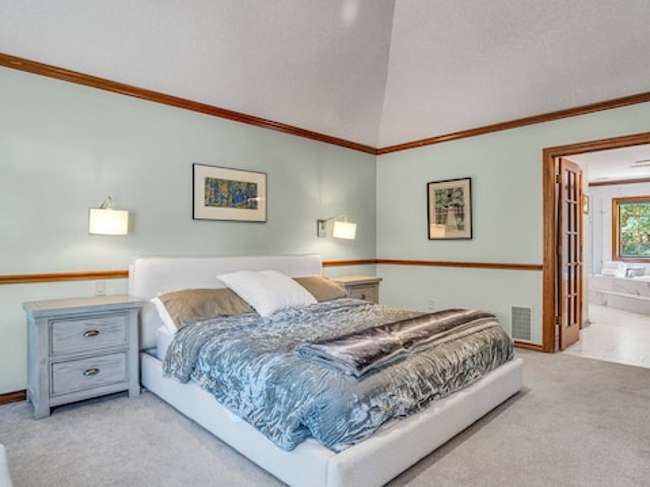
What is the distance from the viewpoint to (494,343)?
2946 mm

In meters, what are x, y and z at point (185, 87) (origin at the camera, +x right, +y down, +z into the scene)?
(-1.24, -1.38, 3.59)

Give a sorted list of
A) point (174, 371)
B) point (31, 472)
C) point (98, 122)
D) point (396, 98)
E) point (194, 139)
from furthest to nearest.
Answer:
point (396, 98)
point (194, 139)
point (98, 122)
point (174, 371)
point (31, 472)

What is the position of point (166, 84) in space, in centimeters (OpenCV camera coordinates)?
(-137, -137, 349)

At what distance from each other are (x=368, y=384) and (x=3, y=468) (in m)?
1.41

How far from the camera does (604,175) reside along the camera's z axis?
26.9 feet

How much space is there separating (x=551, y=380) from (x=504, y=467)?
1.66 meters

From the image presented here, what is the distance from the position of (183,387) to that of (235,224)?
1.90 m

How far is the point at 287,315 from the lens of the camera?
3209 millimetres

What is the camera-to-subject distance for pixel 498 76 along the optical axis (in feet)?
13.0

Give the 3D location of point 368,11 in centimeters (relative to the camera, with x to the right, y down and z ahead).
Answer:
(35, -191, 340)

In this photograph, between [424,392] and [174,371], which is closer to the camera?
[424,392]

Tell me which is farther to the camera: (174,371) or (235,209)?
(235,209)

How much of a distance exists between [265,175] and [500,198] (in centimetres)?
265

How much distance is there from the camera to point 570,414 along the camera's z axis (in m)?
2.85

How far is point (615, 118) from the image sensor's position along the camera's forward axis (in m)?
4.00

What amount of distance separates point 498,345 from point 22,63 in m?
3.98

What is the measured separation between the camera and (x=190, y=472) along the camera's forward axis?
2.08 metres

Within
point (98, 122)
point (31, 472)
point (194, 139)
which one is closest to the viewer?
point (31, 472)

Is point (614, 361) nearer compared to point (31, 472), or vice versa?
point (31, 472)

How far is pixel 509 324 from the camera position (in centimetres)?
466

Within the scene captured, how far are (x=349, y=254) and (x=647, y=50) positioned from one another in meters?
3.50

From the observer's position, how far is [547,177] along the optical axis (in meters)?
4.37
